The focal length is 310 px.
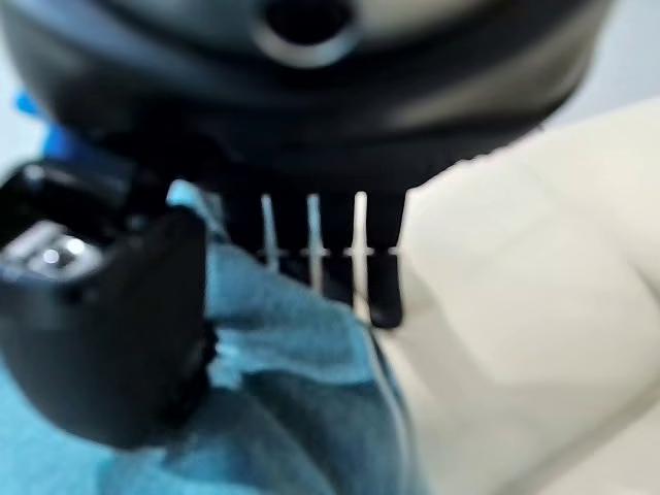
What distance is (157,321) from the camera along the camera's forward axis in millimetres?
62

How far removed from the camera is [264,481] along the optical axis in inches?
2.84

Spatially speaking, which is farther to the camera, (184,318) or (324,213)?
(324,213)

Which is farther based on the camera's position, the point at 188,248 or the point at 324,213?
the point at 324,213

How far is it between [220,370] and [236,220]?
0.047 metres

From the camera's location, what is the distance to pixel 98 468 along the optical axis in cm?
7.6

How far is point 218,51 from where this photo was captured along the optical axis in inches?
1.73

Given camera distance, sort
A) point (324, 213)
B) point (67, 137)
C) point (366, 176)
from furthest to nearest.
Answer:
point (324, 213) → point (366, 176) → point (67, 137)

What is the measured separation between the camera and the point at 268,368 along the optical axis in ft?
0.286

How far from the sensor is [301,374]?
3.44 inches

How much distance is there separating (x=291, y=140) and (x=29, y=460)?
0.331 ft

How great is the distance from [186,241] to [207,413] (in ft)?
0.150

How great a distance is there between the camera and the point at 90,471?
0.077m

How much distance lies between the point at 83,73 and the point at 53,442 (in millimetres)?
87

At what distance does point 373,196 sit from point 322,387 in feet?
0.206

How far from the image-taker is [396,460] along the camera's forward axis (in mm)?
98

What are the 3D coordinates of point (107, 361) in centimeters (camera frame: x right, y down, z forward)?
(-4.0, 1.8, 5.6)

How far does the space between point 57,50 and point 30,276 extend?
0.032m

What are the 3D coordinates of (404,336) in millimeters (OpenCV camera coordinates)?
(57, 59, 233)

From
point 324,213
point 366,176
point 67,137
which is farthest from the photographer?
point 324,213

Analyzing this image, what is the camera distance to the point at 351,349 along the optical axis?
3.57 inches

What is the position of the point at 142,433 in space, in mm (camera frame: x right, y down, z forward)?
(-41, 39, 69)

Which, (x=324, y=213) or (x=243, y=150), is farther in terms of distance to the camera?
(x=324, y=213)
